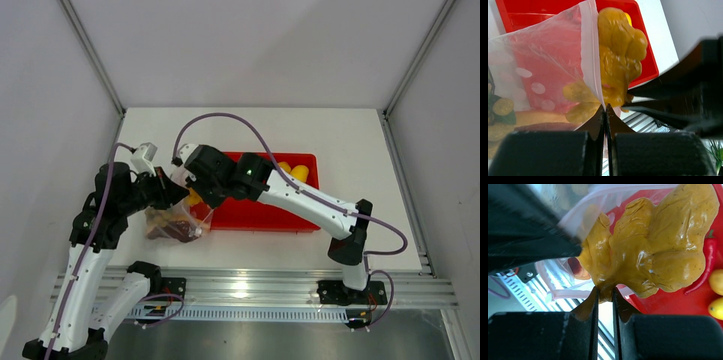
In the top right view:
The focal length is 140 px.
Between pixel column 717, row 18 and pixel column 630, row 46, the more distant from the lens is pixel column 717, row 18.
Pixel column 713, row 93 is at a depth of 93 millimetres.
The distance between the lens and pixel column 719, row 92 is 91 millimetres.
